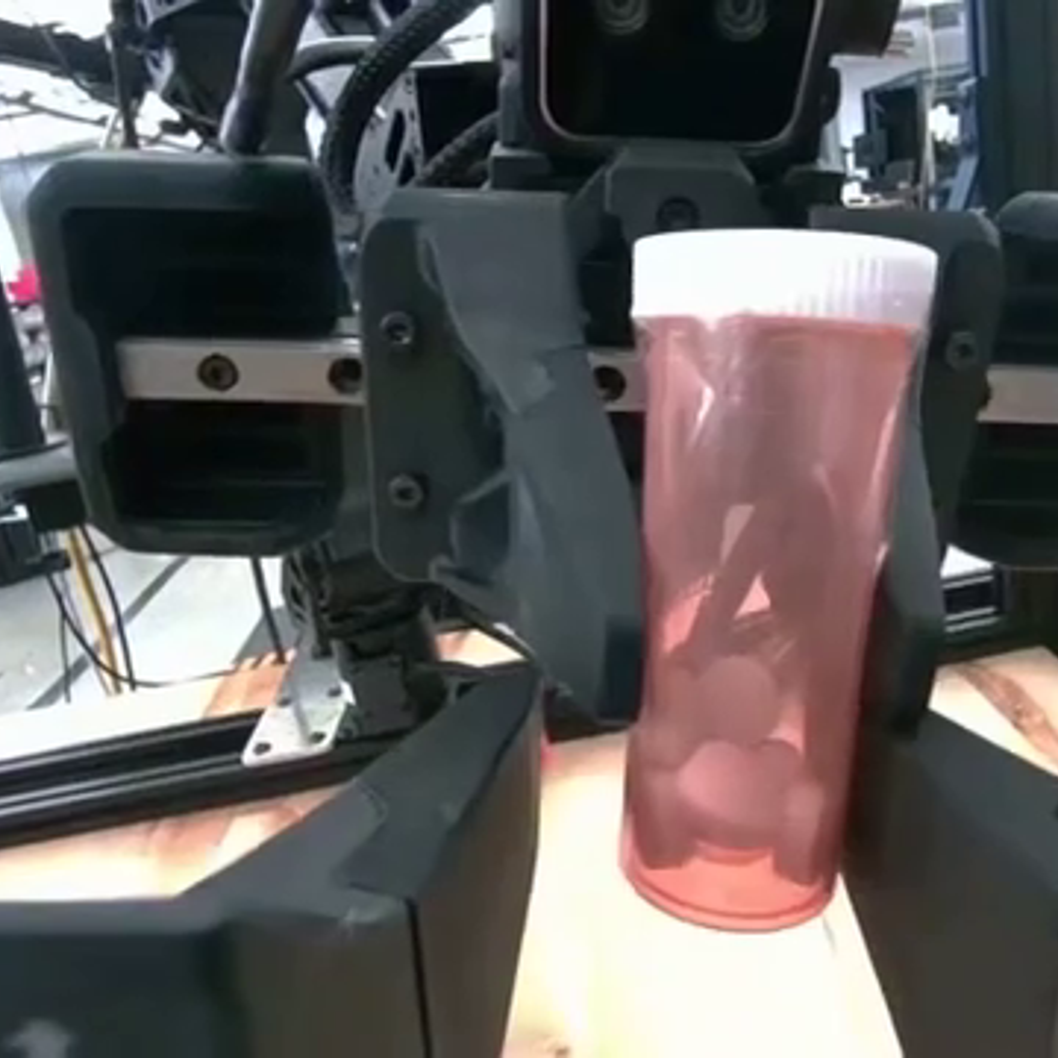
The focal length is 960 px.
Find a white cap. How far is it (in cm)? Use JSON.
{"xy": [721, 274], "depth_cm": 7.5}
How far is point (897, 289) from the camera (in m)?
0.074
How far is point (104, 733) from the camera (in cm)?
59.0
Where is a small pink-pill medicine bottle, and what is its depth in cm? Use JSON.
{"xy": [780, 312], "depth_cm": 7.3}
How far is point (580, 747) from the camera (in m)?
0.502
